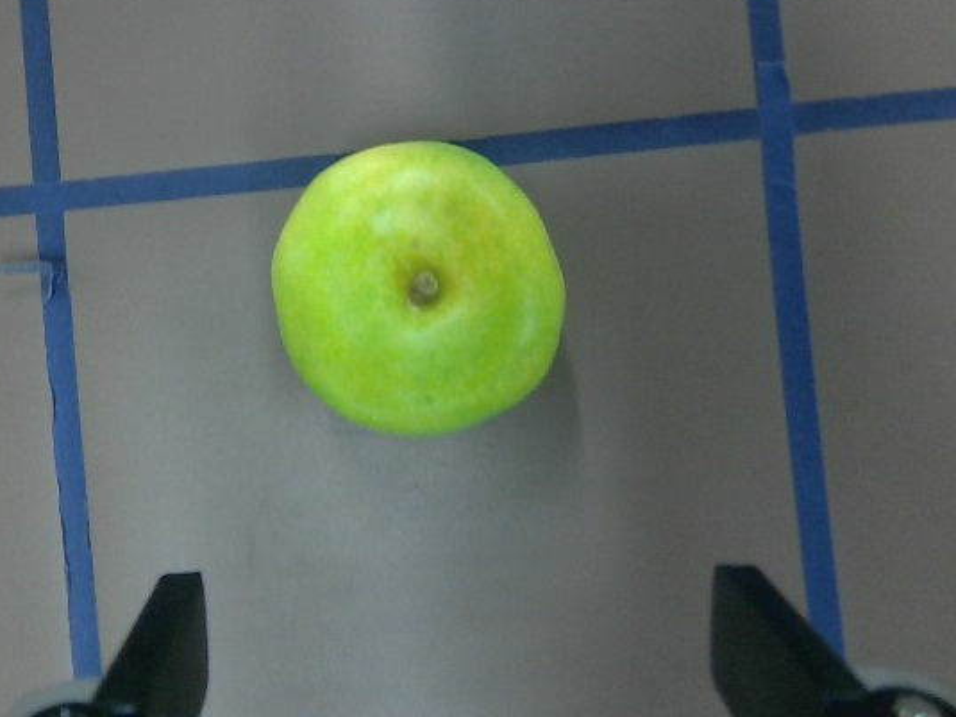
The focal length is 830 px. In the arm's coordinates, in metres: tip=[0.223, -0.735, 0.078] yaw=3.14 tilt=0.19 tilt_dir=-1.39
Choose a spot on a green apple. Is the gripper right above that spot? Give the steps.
Green apple: at (422, 295)
Going straight down, the gripper lands at: (443, 499)
Gap right in the picture ≈ -0.005 m
Gap up in the picture ≈ 0.060 m
Picture right, in the arm's axes = (cos(yaw), sin(yaw)) = (cos(3.14), sin(3.14)) = (-1.000, 0.002)
Picture up, in the arm's axes = (-sin(yaw), cos(yaw)) = (-0.002, -1.000)
Move = gap right · picture right + gap up · picture up = -0.005 · (-1.000, 0.002) + 0.060 · (-0.002, -1.000) = (0.005, -0.060) m
Goal = tip + move = (0.223, -0.735) + (0.005, -0.060) = (0.228, -0.795) m
Distance to move = √(0.005² + (-0.060)²) = 0.060 m
Lined up (within 0.02 m)? 0.060 ≥ 0.02, so no
